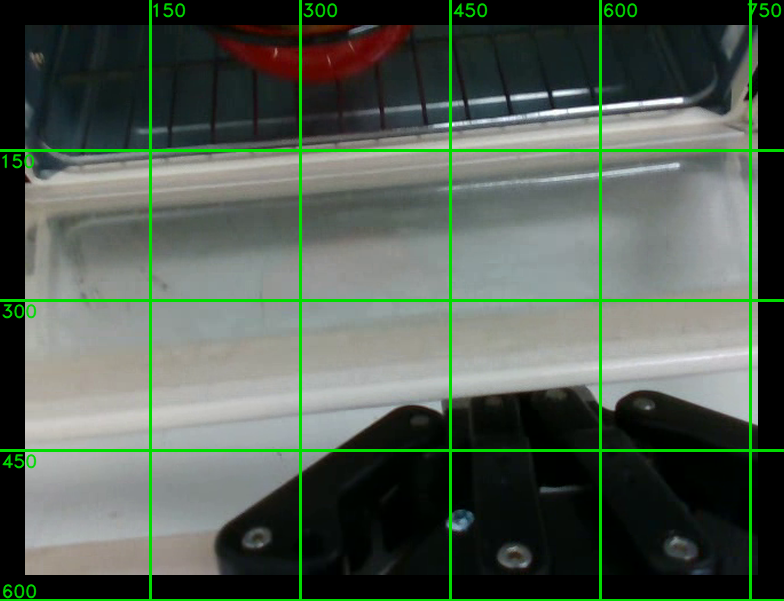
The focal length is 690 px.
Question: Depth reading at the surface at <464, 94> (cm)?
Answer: 43.8cm

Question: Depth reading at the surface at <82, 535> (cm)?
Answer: 32.5cm

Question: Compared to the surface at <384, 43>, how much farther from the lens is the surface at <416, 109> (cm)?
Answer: 9.0cm

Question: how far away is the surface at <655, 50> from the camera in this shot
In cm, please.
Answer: 44.3cm

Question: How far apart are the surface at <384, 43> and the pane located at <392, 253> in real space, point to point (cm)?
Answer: 11.4cm

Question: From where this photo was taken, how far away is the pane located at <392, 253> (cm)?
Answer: 40.1cm

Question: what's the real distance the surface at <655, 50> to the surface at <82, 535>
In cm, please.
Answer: 42.7cm

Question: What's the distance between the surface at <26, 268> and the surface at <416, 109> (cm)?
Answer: 25.1cm

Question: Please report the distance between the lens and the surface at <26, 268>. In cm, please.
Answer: 40.4cm

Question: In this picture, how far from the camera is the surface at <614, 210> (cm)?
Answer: 40.9cm

